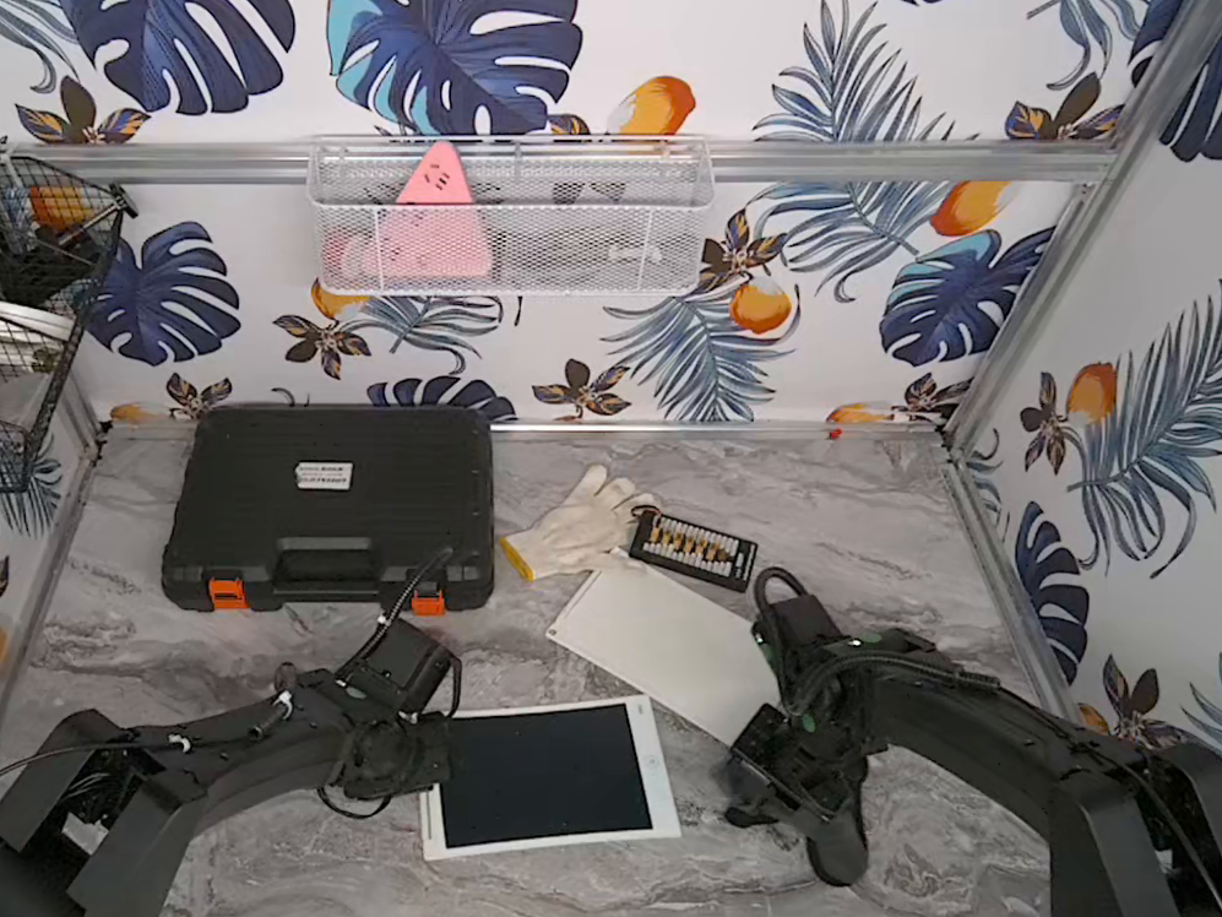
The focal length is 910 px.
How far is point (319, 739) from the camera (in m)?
0.615
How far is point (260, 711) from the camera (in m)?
0.604
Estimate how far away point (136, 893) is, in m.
0.460
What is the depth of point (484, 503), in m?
1.087
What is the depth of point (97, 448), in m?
1.251
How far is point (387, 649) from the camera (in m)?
0.753
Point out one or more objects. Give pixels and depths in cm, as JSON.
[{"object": "black screwdriver bit box", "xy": [723, 559], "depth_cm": 108.8}, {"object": "white knit work glove", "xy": [593, 520], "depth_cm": 114.0}, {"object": "black plastic tool case", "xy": [293, 509], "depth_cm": 107.7}]
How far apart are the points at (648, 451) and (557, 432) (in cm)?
13.8
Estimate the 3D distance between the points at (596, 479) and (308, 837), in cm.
56.3
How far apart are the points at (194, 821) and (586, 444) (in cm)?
86.9
